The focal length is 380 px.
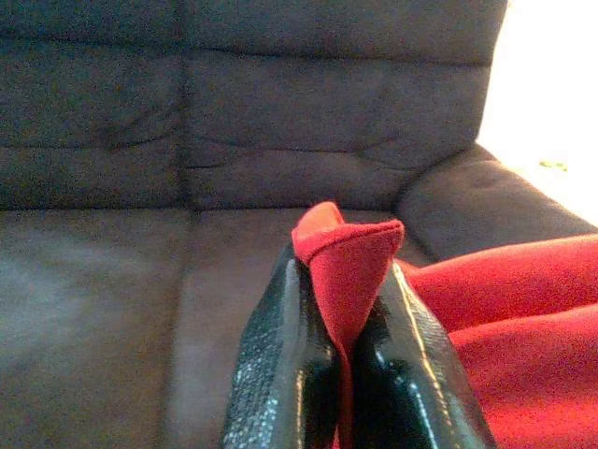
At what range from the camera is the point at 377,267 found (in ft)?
0.202

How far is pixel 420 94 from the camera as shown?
77.1 centimetres

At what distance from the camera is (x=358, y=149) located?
774mm

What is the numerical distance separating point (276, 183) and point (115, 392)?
46.9 cm

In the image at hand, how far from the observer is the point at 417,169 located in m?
0.807

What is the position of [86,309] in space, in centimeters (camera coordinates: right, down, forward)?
(-28.1, 11.2, 48.8)

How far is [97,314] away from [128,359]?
0.280 feet

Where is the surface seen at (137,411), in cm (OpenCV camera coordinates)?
(-17.4, 19.8, 39.7)

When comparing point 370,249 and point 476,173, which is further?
point 476,173

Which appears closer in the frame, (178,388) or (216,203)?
(178,388)

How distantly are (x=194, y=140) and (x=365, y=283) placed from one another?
727 millimetres

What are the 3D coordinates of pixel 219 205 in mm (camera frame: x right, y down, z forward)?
(-171, -35, 772)

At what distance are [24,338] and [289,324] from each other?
51.1 cm

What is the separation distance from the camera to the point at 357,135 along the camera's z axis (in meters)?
0.768

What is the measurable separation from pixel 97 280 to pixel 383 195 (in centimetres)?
55.5

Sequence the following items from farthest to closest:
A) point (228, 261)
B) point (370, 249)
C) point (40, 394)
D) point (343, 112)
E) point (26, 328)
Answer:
point (343, 112), point (228, 261), point (26, 328), point (40, 394), point (370, 249)

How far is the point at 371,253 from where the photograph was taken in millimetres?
61

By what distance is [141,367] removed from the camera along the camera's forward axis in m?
0.437

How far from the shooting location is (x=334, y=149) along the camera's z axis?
0.768 meters

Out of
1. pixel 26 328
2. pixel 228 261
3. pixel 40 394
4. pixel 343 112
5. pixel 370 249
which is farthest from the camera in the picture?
pixel 343 112

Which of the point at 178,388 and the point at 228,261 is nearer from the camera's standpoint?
the point at 178,388

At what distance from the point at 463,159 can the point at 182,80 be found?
591 millimetres

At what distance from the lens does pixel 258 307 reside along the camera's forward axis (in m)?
0.070
